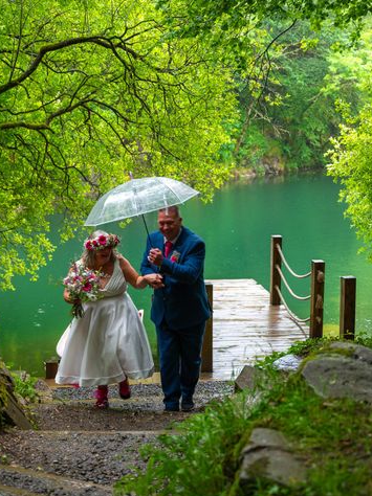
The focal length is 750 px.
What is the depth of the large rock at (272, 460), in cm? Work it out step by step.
Opposite edges: (238, 471), (306, 471)
Actual size: about 24.6 cm
Size in pixels = 306 - 238 = 68 px
Distance = focal length * actual size / size in pixels = 750 * 24.6 / 68 = 271.3 cm
